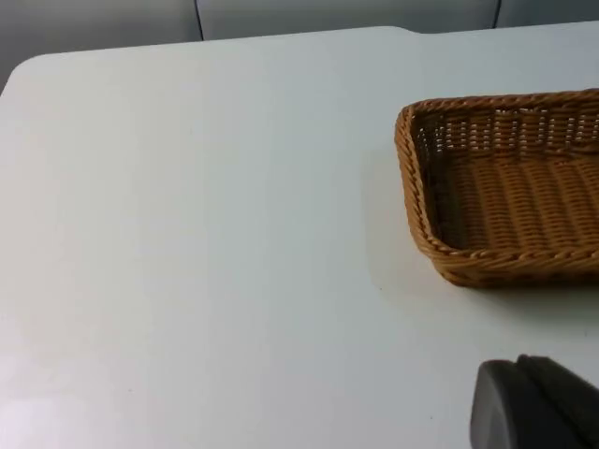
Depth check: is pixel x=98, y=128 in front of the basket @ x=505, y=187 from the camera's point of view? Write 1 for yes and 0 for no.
0
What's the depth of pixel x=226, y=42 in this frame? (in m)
0.758
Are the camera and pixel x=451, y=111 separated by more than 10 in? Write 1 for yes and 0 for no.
1
